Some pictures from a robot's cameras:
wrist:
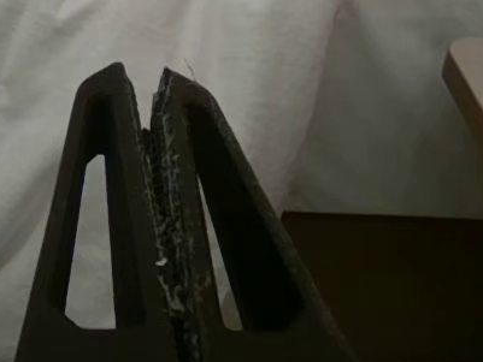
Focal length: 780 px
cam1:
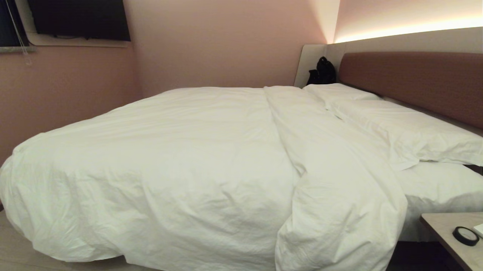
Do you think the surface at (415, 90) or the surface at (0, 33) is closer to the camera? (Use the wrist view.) surface at (0, 33)
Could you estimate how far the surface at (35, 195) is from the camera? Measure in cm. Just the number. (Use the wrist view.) 43.1
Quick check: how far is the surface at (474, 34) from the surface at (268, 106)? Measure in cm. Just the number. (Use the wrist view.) 17.9
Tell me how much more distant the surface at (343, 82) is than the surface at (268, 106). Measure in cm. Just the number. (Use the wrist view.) 11.5
